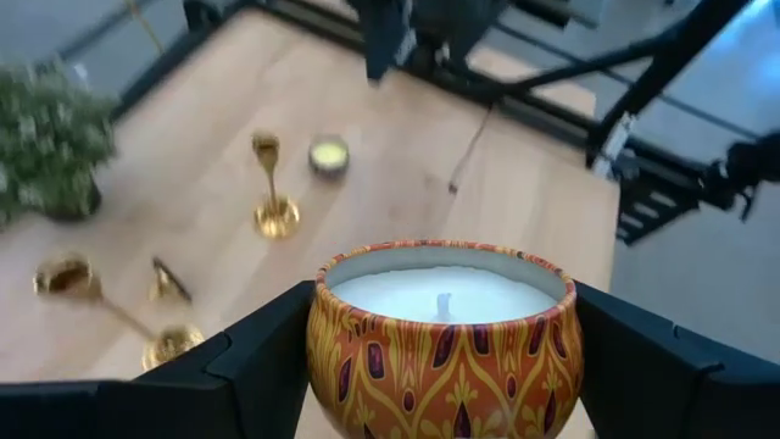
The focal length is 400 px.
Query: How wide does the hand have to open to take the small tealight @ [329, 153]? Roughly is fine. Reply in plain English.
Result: It measures about 2 in.
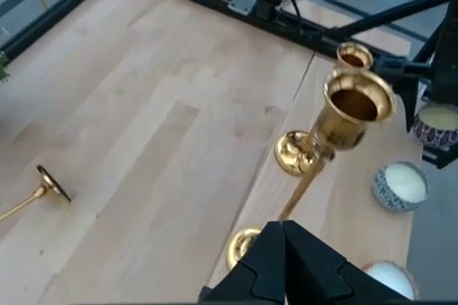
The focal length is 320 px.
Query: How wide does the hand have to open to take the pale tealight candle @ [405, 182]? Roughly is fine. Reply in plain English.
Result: It measures about 2 in.
